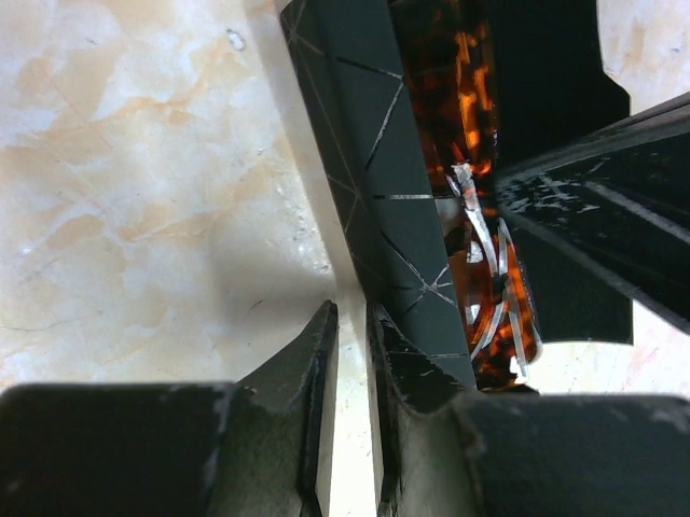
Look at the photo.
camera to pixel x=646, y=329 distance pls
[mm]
~260mm
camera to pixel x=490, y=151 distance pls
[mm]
~144mm
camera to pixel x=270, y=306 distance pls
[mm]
~142mm
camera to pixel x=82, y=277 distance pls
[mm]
~115mm
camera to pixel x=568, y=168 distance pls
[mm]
~128mm
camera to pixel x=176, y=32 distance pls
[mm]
~112mm
